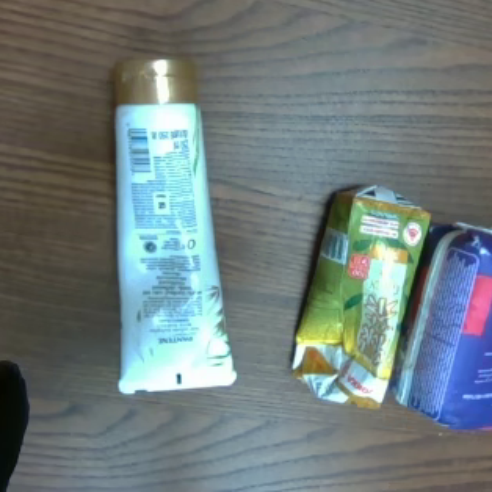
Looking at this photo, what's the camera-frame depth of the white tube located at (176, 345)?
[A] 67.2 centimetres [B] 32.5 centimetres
B

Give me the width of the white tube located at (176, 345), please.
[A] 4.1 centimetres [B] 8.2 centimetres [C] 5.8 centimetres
C

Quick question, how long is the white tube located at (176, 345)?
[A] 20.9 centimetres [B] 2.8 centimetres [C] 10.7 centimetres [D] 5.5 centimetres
A

